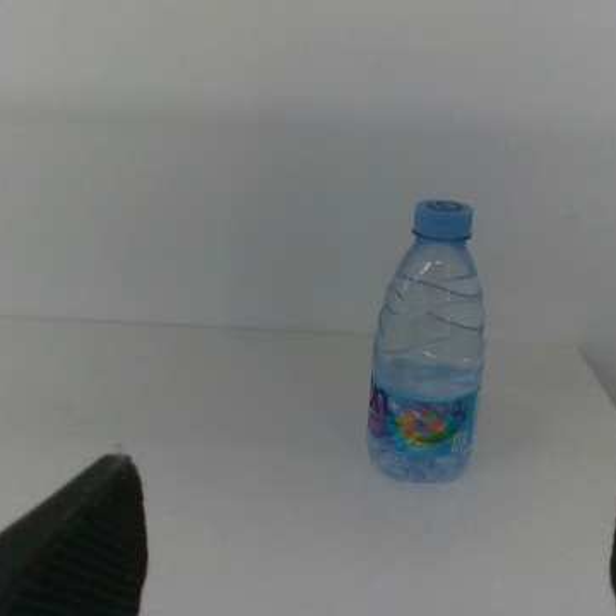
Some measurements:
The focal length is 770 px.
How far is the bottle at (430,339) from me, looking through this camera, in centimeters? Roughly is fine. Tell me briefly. The bottle at (430,339) has a depth from the camera of 43 cm.
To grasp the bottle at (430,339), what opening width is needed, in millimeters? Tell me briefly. A grasp on the bottle at (430,339) requires a jaw opening of about 63 mm.
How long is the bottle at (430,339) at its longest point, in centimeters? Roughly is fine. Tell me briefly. Based on the photo, the length of the bottle at (430,339) is estimated at 17 cm.
